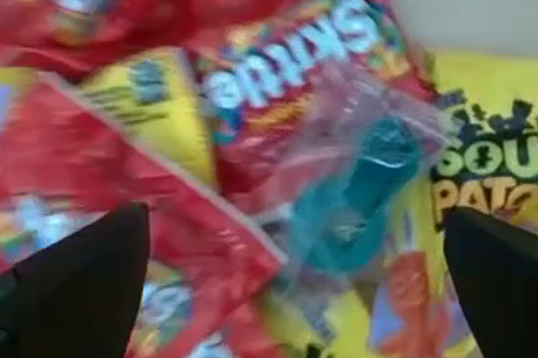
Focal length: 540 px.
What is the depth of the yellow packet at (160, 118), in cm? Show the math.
True span ~ 2.2 cm
Opposite edges: (143, 141), (191, 79)
Span in the image = sqrt((191 - 143)**2 + (141 - 79)**2) = 78 px
Distance = focal length * true span / span in the image = 540 * 2.2 / 78 = 15.2 cm
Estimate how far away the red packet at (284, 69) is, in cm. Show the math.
True span ~ 5.4 cm
Opposite edges: (213, 105), (394, 14)
Span in the image = sqrt((394 - 213)**2 + (105 - 14)**2) = 203 px
Distance = focal length * true span / span in the image = 540 * 5.4 / 203 = 14.4 cm
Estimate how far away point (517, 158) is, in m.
0.128
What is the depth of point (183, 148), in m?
0.147
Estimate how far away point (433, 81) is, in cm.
14.0
